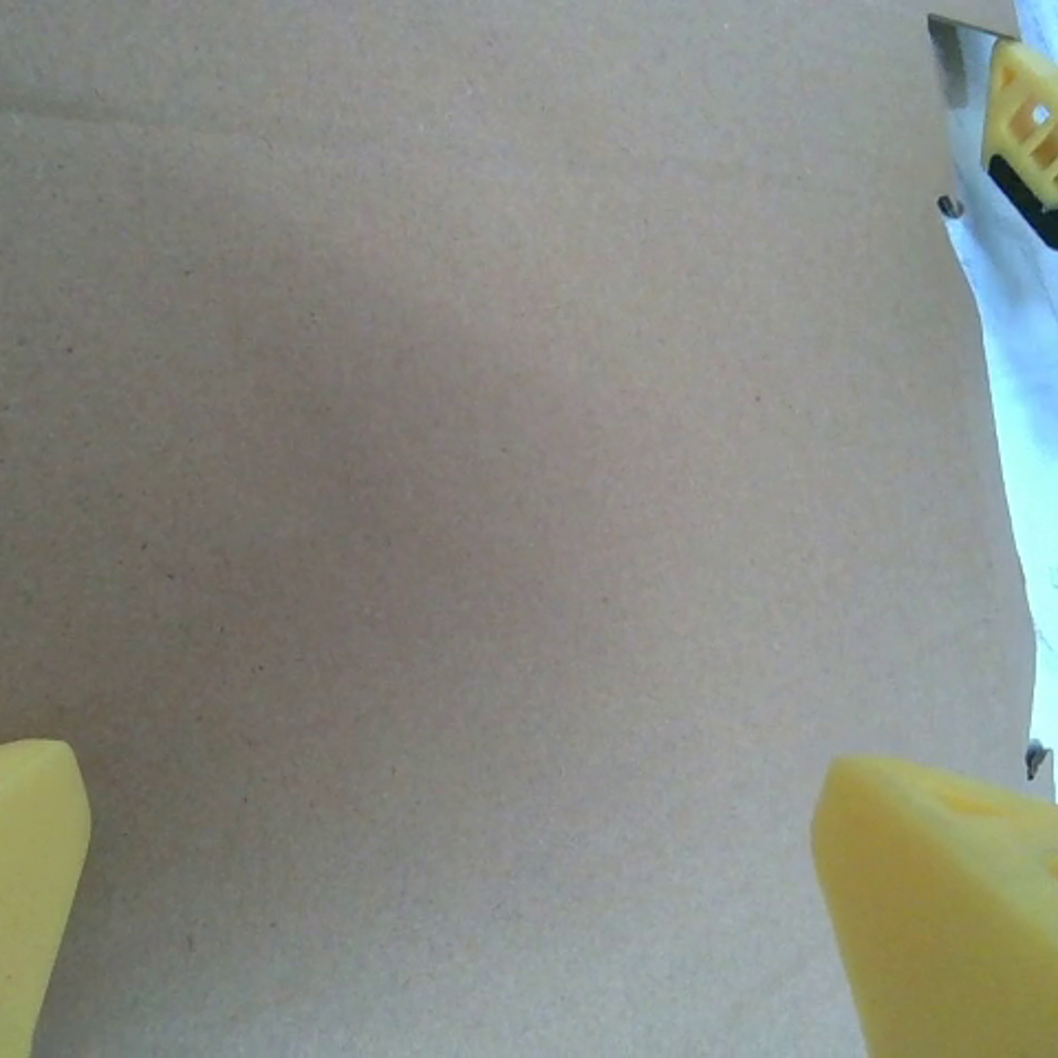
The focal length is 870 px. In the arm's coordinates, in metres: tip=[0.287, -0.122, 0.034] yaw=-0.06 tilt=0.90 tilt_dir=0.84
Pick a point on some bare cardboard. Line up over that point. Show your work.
Bare cardboard: pixel (404, 441)
Where the gripper would land: (327, 766)
Offset right in the picture ≈ 0.011 m
Offset up in the picture ≈ 0.047 m
Picture right, in the arm's axes = (cos(yaw), sin(yaw)) = (cos(-0.06), sin(-0.06)) = (0.998, -0.060)
Picture up, in the arm's axes = (-sin(yaw), cos(yaw)) = (0.060, 0.998)
Move = offset right × picture right + offset up × picture up = 0.011 × (0.998, -0.060) + 0.047 × (0.060, 0.998) = (0.014, 0.046) m
Goal = tip + move = (0.287, -0.122) + (0.014, 0.046) = (0.301, -0.076) m
Distance to move = √(0.014² + 0.046²) = 0.048 m
Lined up before the move (within 0.02 m)? 0.048 ≥ 0.02, so no
